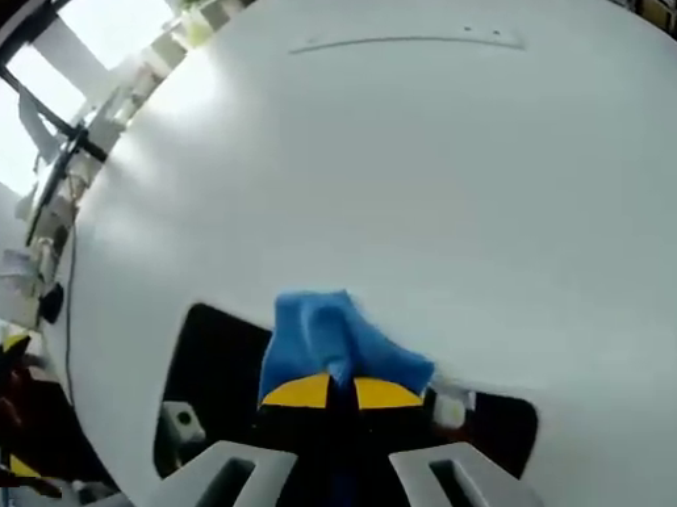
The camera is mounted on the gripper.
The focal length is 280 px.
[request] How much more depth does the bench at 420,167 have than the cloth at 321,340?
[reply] The gap is 60 mm.
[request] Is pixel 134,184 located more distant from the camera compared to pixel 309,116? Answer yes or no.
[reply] yes
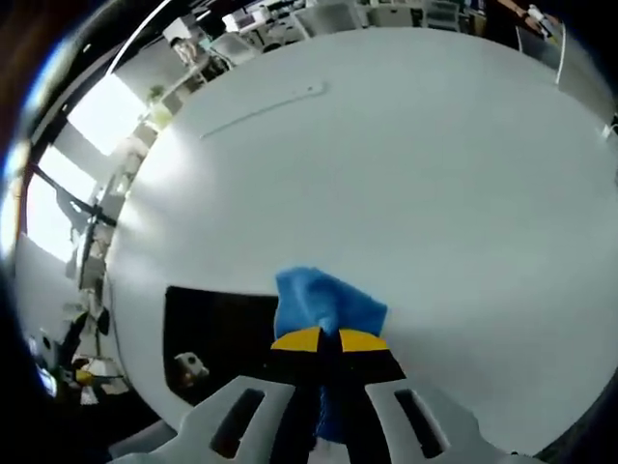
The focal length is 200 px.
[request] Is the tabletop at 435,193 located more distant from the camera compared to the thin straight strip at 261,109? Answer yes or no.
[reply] no
